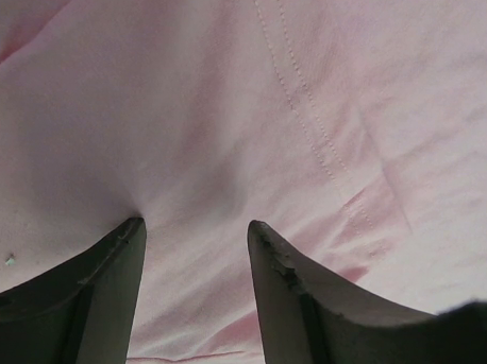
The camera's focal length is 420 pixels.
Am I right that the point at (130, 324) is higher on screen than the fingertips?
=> no
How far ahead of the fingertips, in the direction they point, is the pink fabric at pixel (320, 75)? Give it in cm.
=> 3.8 cm
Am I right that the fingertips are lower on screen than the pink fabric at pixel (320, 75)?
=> yes
